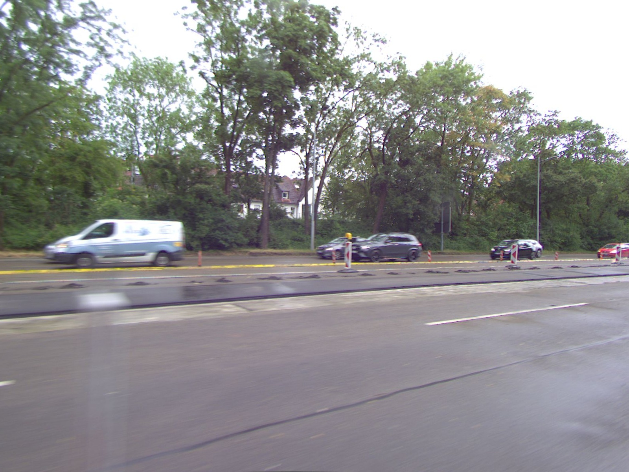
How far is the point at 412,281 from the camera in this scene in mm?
12601

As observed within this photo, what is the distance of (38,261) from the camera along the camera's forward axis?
16538 mm

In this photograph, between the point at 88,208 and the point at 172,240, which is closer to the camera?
the point at 172,240

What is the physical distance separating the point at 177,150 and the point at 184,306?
1757cm

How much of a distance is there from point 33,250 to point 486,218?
39051 mm

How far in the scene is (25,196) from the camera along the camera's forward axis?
75.7 ft

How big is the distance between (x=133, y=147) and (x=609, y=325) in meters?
45.4

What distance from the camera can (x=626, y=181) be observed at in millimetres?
52144

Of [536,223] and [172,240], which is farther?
[536,223]

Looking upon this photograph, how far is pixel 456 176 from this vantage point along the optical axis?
42624 millimetres

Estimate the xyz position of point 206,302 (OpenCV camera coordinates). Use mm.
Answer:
(-2451, 1439, 8634)

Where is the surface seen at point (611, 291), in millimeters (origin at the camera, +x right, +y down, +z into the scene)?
(8583, 1551, 11678)

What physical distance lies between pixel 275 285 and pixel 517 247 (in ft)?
56.8

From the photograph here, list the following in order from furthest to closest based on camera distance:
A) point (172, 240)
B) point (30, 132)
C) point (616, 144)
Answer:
point (616, 144) → point (30, 132) → point (172, 240)

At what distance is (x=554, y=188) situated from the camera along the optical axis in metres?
44.1

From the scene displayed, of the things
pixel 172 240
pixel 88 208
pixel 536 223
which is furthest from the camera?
pixel 536 223

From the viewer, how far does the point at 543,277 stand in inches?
632

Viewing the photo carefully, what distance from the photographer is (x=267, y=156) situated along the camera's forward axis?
2543 centimetres

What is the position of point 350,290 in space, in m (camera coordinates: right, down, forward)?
(0.96, 1.45, 10.66)

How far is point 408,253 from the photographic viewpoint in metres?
24.3

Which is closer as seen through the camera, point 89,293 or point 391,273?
point 89,293

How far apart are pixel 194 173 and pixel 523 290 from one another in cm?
1826

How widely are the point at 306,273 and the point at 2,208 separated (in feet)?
60.0
